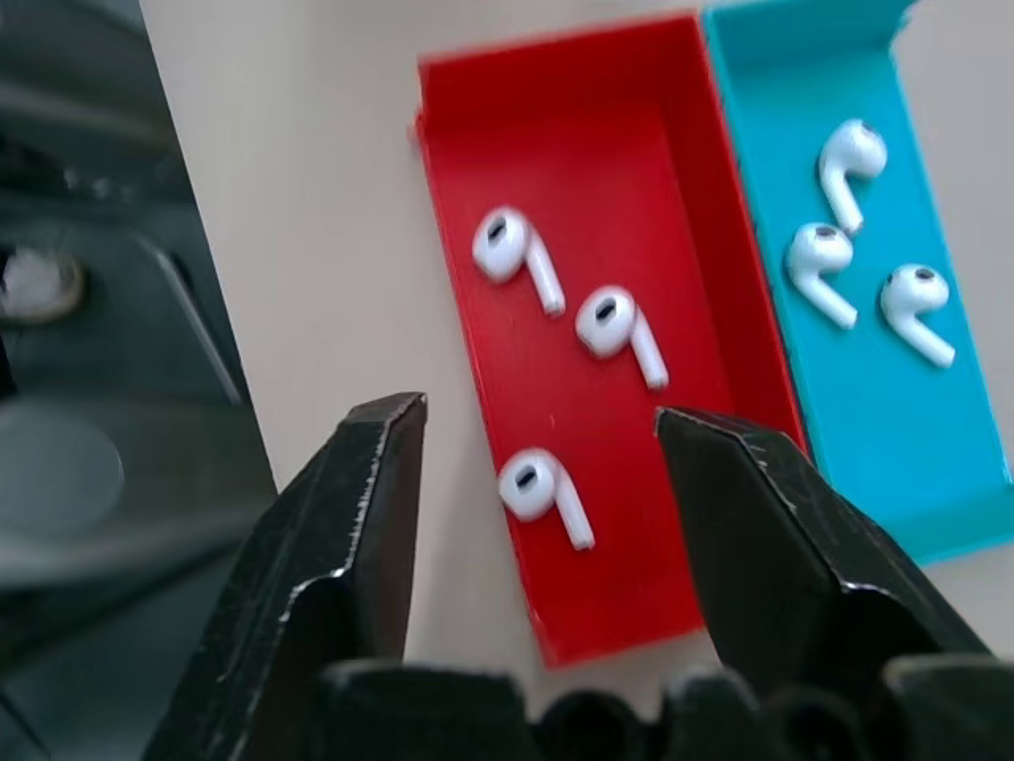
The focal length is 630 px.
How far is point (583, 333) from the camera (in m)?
0.181
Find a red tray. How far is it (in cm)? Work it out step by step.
Position in the image: (593, 133)
Opposite edges: (473, 367), (767, 297)
Size in pixels = sqrt((767 - 473)^2 + (367 - 297)^2) = 302 px
True size: about 8.2 cm
Distance = focal length * true size / size in pixels = 630 * 8.2 / 302 = 17.1 cm
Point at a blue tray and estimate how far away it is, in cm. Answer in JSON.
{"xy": [903, 428], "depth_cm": 18.5}
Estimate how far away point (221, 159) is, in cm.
18.6
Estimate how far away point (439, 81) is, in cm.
16.0
